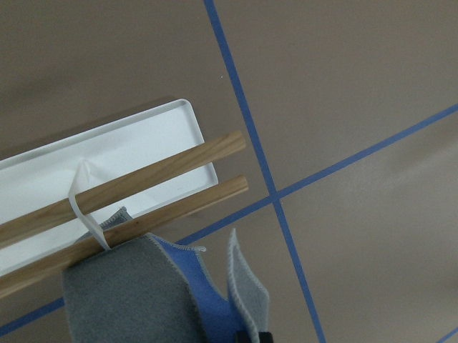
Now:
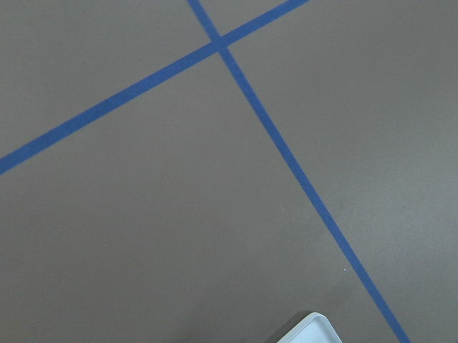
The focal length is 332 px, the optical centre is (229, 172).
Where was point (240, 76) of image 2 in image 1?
out of view
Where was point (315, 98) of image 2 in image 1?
out of view
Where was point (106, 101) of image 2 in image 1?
out of view
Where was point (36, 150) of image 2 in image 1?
out of view
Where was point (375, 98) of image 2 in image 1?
out of view
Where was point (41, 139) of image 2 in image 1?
out of view
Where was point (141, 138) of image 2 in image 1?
out of view
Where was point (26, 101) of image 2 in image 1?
out of view
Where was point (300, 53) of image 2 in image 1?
out of view
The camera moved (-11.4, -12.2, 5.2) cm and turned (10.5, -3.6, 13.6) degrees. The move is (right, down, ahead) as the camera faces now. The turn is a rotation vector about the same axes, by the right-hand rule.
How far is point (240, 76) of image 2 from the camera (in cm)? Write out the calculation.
Match in image 1: out of view, so can't triangulate
Estimated depth ≈ 30.6 cm
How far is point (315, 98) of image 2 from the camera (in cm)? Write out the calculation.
Match in image 1: out of view, so can't triangulate
Estimated depth ≈ 32.7 cm
